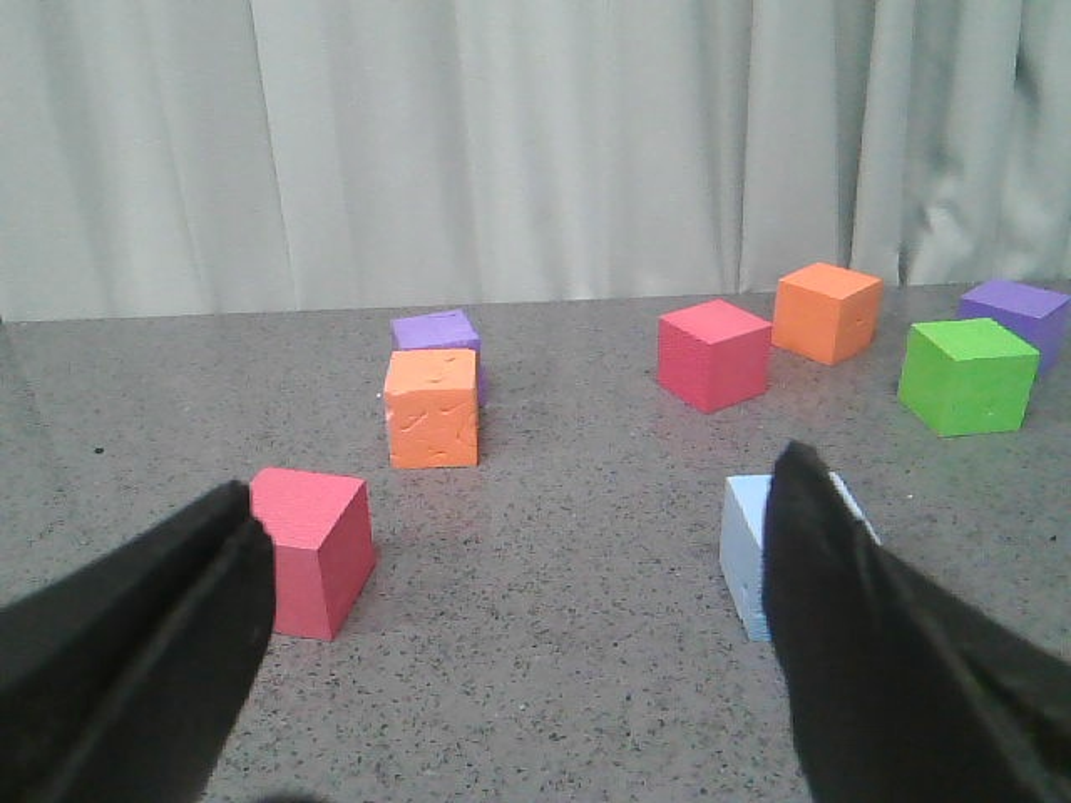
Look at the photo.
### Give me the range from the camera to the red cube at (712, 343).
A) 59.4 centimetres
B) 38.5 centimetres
A

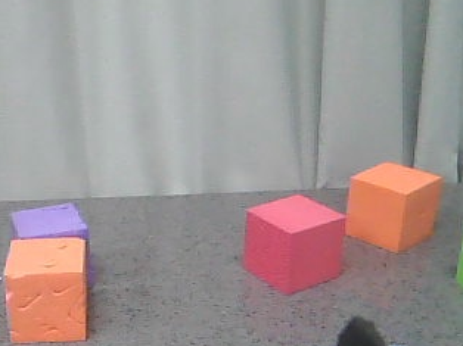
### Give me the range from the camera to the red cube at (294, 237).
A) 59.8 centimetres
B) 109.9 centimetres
A

